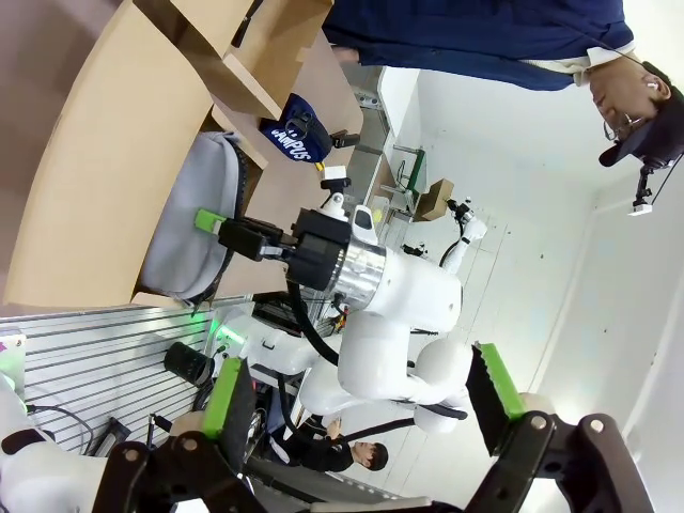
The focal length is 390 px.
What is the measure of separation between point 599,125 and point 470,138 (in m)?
1.319

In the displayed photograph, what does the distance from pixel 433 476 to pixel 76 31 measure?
159.33 inches

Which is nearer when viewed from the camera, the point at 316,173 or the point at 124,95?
the point at 124,95

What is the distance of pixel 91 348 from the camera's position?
610mm

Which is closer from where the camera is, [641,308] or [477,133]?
[641,308]

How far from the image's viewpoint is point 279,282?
1.016 m

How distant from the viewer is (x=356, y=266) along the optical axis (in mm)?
446

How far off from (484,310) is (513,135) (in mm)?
1686

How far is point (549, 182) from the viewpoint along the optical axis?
3505mm

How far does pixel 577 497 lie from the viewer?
0.079m

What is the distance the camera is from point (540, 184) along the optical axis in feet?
11.576

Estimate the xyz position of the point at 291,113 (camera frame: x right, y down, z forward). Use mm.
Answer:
(-88, -256, 633)

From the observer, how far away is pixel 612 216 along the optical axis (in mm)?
2948

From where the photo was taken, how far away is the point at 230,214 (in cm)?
44.1

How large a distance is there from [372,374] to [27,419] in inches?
17.90

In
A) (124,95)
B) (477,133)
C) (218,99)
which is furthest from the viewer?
(477,133)

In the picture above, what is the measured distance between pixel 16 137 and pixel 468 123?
354.0 cm

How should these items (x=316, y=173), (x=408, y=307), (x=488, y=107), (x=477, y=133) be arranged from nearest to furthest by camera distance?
(x=408, y=307) → (x=316, y=173) → (x=488, y=107) → (x=477, y=133)

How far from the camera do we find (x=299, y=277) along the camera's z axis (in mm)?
447

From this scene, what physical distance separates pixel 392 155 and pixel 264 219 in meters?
1.449

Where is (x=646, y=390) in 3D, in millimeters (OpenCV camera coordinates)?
(1812, 764, 1712)

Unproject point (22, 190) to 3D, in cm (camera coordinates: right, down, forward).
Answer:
(-31.0, -7.0, 28.1)

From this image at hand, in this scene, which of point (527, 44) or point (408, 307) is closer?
point (408, 307)
